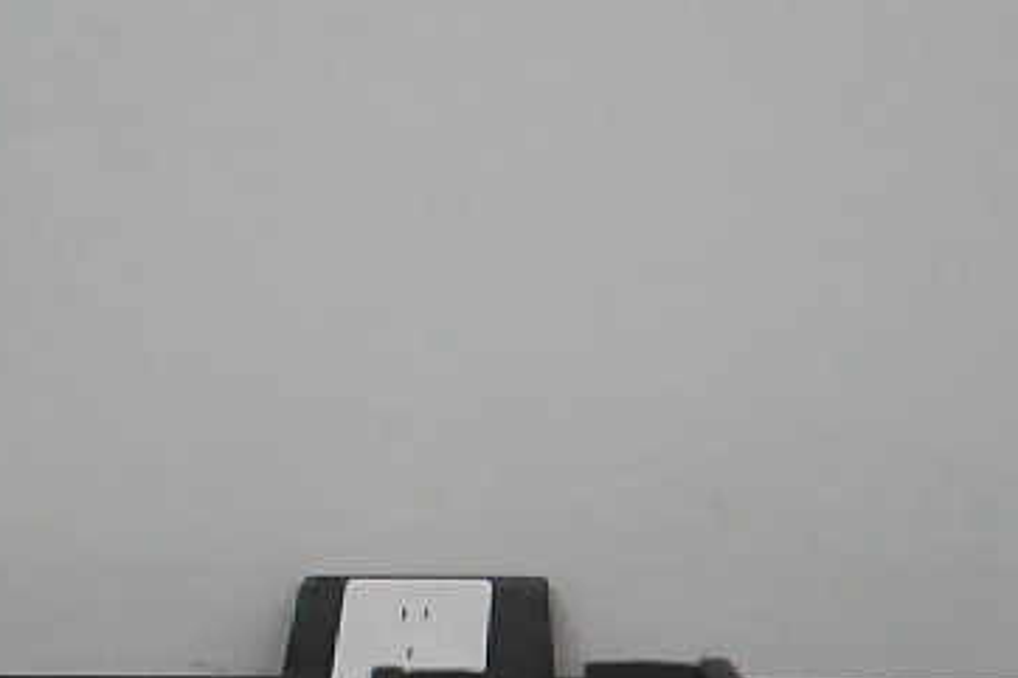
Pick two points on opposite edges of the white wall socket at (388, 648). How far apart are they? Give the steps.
Real size ≈ 8.4 cm
Edges: (336, 648), (485, 648)
Size in pixels = 485 - 336 = 149 px
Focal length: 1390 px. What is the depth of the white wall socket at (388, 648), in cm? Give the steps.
Distance = focal length * real size / size in pixels = 1390 * 8.4 / 149 = 78.4 cm
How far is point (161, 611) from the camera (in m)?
0.845
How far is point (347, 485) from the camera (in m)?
0.811
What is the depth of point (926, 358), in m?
0.761
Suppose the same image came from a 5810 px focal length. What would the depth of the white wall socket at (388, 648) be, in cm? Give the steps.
Distance = focal length * real size / size in pixels = 5810 * 8.4 / 149 = 327.5 cm
